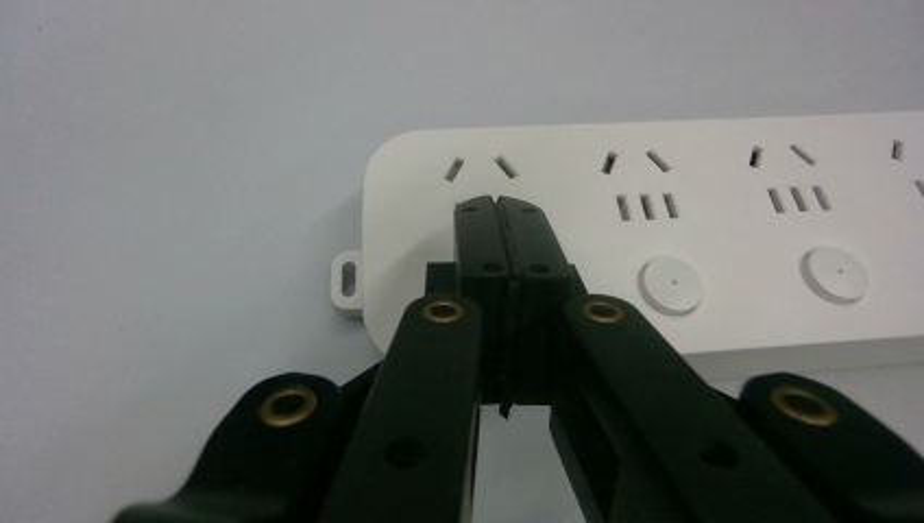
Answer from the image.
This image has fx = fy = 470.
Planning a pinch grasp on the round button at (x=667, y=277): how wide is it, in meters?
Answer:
I'd put it at 0.015 meters.
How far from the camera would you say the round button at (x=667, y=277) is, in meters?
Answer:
Somewhere near 0.114 meters.
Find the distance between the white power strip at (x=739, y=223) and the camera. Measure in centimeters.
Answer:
Around 12.3 centimeters.
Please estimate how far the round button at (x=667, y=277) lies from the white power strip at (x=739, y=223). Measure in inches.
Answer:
Close to 1.1 inches.
